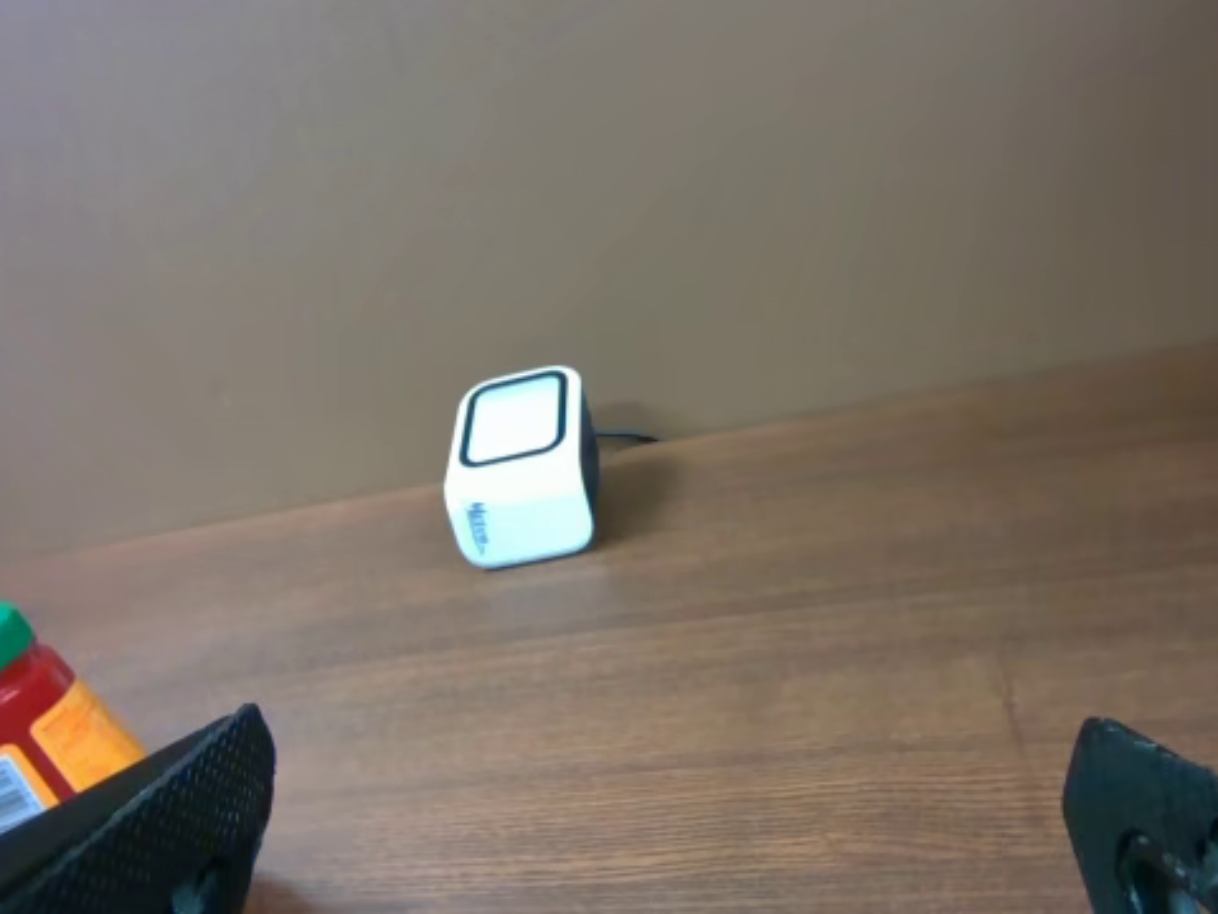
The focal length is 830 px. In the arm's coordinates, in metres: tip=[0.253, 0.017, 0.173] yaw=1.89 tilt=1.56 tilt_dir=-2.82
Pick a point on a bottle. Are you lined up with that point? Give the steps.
Bottle: pixel (13, 735)
Where the gripper would land if it went straight down: below the image
Error right in the image ≈ -0.232 m
Error up in the image ≈ 0.124 m
Image right, in the arm's axes = (cos(yaw), sin(yaw)) = (cos(1.89), sin(1.89)) = (-0.314, 0.949)
Image up, in the arm's axes = (-sin(yaw), cos(yaw)) = (-0.949, -0.314)
Move = error right × image right + error up × image up = -0.232 × (-0.314, 0.949) + 0.124 × (-0.949, -0.314) = (-0.045, -0.259) m
Goal = tip + move = (0.253, 0.017) + (-0.045, -0.259) = (0.208, -0.242) m
Length of the move = √((-0.045)² + (-0.259)²) = 0.263 m
Lined up (within 0.02 m)? 0.263 ≥ 0.02, so no
